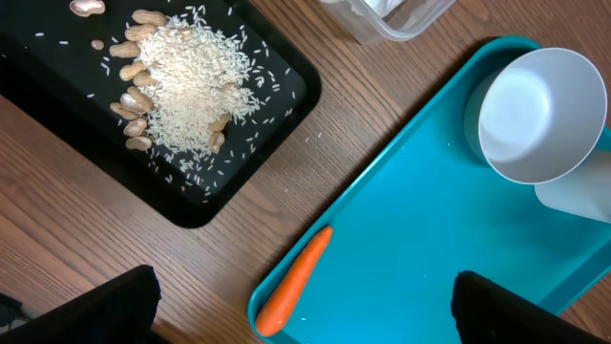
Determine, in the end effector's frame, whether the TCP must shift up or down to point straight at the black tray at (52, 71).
Up.
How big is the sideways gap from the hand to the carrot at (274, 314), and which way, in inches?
Left by 1.3 in.
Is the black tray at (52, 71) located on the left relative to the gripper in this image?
Yes.
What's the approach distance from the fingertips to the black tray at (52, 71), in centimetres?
~21.6 cm.
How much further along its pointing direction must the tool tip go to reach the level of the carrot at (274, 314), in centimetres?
~15.2 cm.
